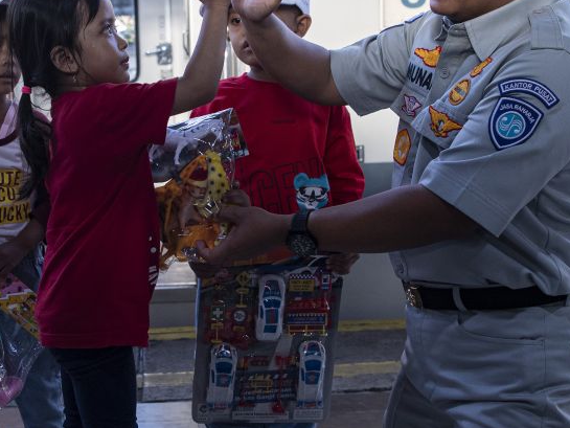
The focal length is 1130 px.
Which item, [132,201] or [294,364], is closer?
[132,201]

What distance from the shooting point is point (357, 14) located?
508 centimetres

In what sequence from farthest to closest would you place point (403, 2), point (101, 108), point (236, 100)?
point (403, 2) → point (236, 100) → point (101, 108)

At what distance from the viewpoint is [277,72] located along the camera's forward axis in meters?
3.04

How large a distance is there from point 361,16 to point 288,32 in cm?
209

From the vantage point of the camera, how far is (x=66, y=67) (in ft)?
8.87

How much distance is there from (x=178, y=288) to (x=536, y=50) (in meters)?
2.85

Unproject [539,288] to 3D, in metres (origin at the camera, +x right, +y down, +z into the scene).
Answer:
(0.60, 0.18, 2.70)

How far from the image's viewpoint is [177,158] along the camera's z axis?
2836 millimetres

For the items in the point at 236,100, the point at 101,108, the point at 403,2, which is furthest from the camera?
the point at 403,2

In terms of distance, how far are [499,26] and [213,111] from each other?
0.90 m

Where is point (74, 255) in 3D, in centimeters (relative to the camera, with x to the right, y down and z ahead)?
(-50, 10, 268)

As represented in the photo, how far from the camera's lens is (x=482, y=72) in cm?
273

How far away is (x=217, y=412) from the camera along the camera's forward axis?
3.21m

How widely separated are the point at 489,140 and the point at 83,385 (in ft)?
3.67

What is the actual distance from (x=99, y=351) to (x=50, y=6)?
833mm

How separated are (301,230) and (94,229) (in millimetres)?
495

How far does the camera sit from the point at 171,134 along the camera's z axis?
2.85 m

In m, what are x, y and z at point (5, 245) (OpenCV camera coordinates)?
(-0.76, 0.08, 3.03)

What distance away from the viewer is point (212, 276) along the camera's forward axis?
3.16 metres

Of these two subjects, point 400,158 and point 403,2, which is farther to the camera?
point 403,2

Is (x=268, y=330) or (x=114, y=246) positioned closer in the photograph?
(x=114, y=246)

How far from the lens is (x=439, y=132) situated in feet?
9.12
